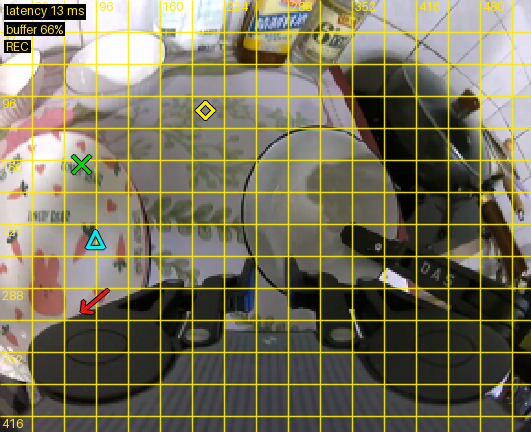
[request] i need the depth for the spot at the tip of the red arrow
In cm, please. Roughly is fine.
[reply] approx. 14cm
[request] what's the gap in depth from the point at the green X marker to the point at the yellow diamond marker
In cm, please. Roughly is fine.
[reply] approx. 11cm
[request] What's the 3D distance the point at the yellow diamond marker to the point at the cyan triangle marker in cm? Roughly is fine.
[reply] approx. 20cm
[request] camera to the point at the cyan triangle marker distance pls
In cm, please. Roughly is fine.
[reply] approx. 16cm
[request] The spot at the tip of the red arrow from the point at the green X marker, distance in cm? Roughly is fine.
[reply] approx. 12cm
